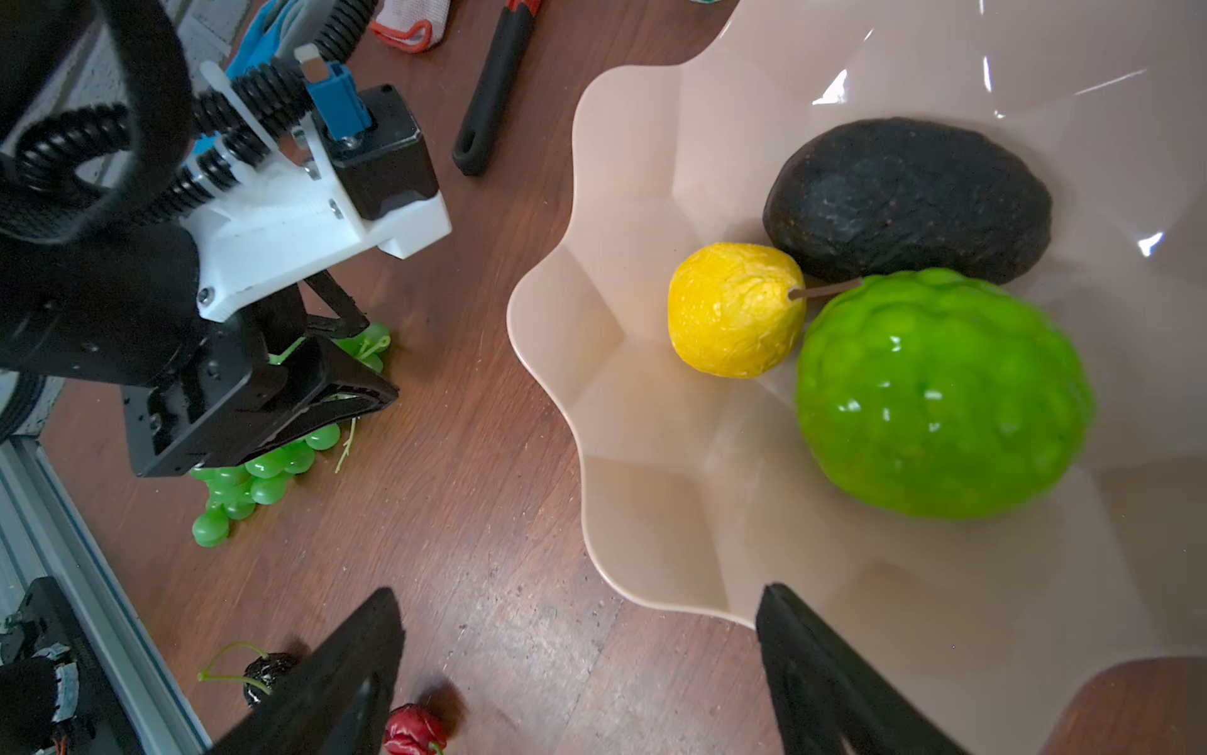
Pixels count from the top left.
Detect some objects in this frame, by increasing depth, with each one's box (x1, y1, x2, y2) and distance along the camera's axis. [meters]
1. green round fruit: [796, 269, 1095, 519], 0.112 m
2. black avocado: [763, 118, 1052, 284], 0.142 m
3. yellow fruit: [668, 243, 805, 378], 0.152 m
4. black red handled utensil: [453, 0, 542, 176], 0.272 m
5. green round fruit: [192, 511, 229, 547], 0.286 m
6. green round fruit: [223, 491, 256, 521], 0.292 m

